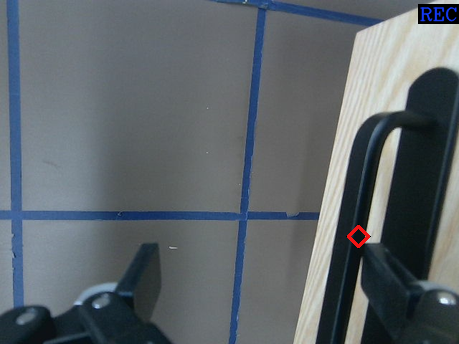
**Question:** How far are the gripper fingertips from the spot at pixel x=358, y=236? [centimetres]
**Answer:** about 4.6 centimeters

